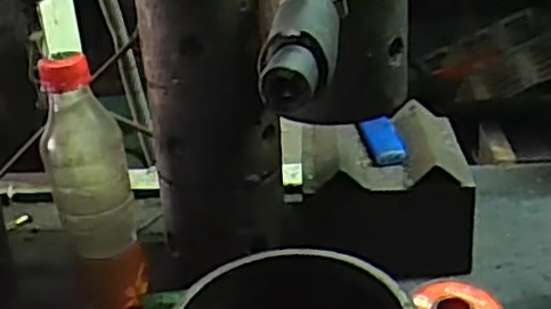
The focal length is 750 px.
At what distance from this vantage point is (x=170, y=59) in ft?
1.545

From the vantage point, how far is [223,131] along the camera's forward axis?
48.5cm

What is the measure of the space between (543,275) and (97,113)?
1.105 ft

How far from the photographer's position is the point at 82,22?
2.125ft

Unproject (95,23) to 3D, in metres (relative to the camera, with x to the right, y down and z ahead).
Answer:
(-0.159, -0.116, 0.652)

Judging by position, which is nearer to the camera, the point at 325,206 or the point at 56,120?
the point at 56,120

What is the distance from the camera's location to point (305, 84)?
10.97 inches

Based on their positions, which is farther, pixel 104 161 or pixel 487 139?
pixel 487 139

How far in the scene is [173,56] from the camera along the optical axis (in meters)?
0.470

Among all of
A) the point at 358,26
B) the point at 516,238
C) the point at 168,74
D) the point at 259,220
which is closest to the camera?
the point at 358,26

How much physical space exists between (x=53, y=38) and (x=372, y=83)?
1.029ft

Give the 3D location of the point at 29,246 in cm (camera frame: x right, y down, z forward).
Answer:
(-21.3, 8.0, 64.2)

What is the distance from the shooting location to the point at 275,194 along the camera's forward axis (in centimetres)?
53.9

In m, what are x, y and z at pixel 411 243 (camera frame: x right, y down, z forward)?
(0.097, 0.064, 0.547)

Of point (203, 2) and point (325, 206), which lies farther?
point (325, 206)

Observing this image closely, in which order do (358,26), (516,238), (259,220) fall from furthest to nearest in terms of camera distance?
(516,238), (259,220), (358,26)

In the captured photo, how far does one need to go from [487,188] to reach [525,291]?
15.2 cm

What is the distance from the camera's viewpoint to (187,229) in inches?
20.75

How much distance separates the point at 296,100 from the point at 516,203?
41.9 centimetres

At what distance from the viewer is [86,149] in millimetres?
487

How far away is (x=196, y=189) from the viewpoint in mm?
507

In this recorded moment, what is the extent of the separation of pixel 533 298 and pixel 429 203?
95mm

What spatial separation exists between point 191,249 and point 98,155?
0.096m
